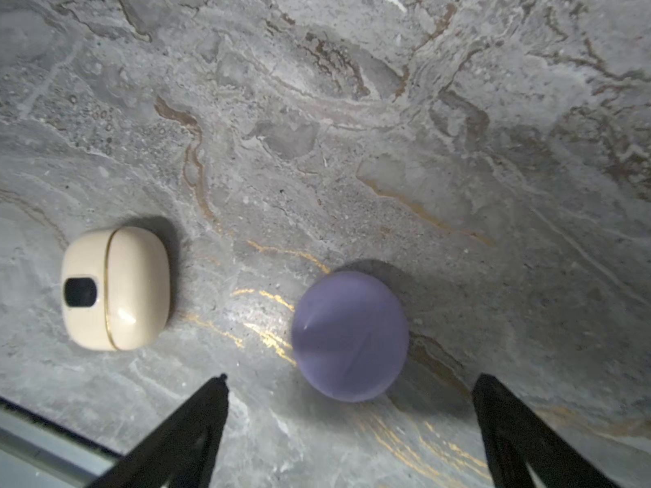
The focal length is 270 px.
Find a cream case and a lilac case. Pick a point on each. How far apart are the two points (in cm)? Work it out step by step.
Cream case: pixel (115, 289), depth ≈ 11.7 cm
Lilac case: pixel (350, 336), depth ≈ 10.6 cm
Gap in the image plane ≈ 10.2 cm
Depth gap = 11.7 - 10.6 = 1.1 cm
Distance = sqrt(gap in the image plane^2 + depth gap^2) = sqrt(10.2^2 + 1.1^2) = 10.3 cm
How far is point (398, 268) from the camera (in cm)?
12.5
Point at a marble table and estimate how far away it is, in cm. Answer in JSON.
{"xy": [440, 169], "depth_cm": 12.3}
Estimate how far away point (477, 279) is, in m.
0.121
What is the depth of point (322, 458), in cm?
12.9
